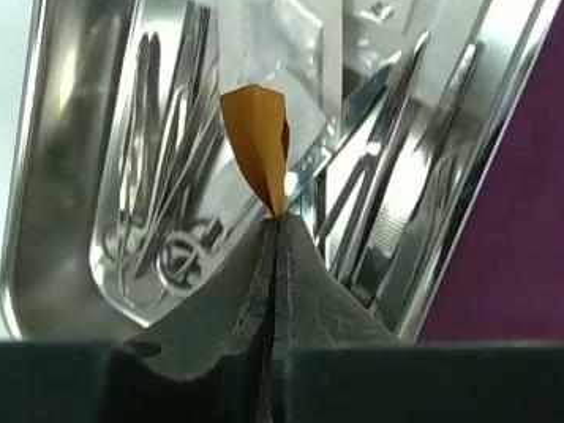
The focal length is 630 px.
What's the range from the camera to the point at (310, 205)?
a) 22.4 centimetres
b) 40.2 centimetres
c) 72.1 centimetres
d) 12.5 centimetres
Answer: a) 22.4 centimetres
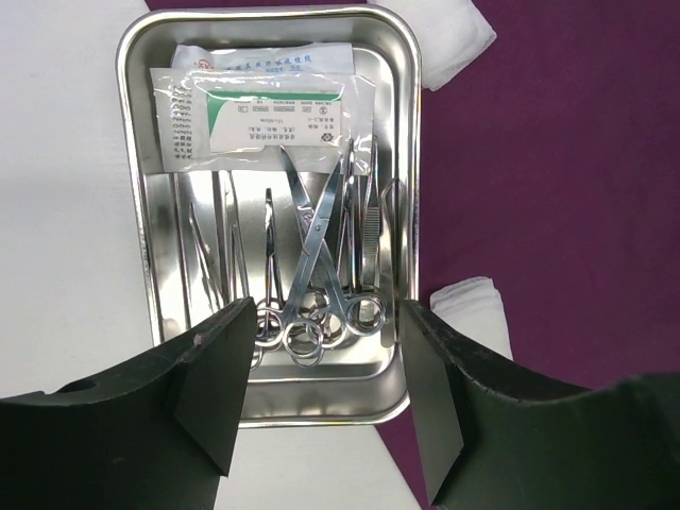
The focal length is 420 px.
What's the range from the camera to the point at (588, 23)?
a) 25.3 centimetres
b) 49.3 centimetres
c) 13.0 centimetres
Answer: a) 25.3 centimetres
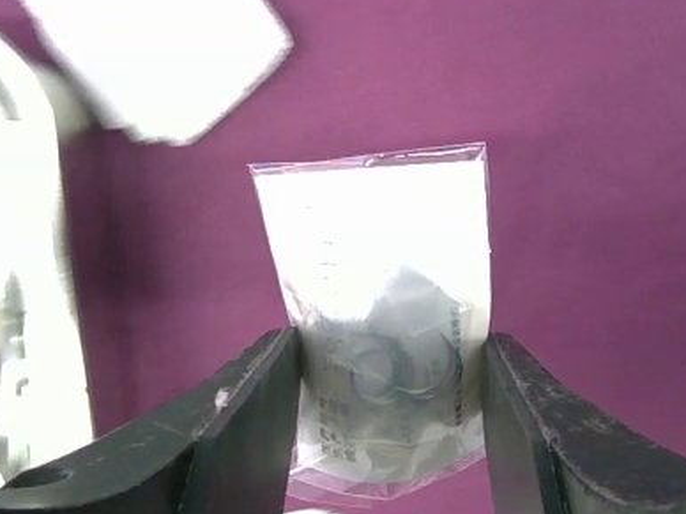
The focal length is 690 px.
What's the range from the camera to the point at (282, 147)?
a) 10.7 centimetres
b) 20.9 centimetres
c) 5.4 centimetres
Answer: b) 20.9 centimetres
